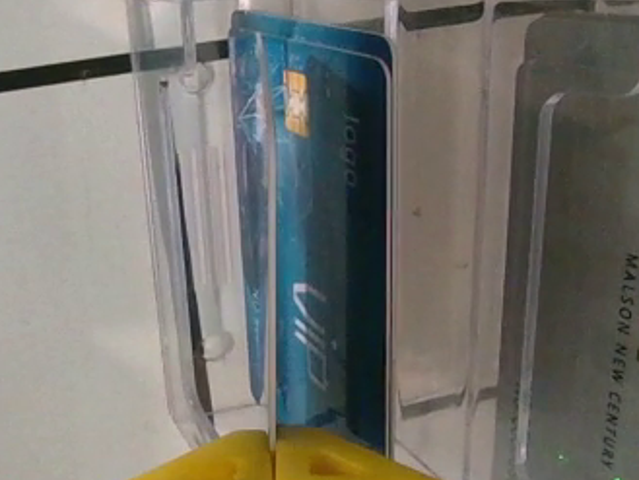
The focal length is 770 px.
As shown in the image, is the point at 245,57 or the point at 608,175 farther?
the point at 245,57

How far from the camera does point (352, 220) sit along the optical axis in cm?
12.0

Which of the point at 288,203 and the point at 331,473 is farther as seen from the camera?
the point at 288,203

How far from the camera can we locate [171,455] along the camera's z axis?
0.183 meters

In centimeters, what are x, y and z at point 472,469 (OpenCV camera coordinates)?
(4.1, 6.2, 21.8)

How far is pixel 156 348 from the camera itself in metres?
0.172

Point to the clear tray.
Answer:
[166,4]

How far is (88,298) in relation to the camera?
16.2 cm

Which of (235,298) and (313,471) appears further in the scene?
(235,298)

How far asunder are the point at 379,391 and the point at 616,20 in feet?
0.214

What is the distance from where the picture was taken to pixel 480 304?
0.198 m

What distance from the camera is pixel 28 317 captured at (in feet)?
0.520

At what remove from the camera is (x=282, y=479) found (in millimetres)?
77

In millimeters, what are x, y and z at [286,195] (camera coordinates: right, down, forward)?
(-6, -8, 136)

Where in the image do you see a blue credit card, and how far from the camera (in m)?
(319, 255), 0.130 m

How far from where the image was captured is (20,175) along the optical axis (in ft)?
0.483

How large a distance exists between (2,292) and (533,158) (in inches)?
4.19

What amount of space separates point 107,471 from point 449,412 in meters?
0.088
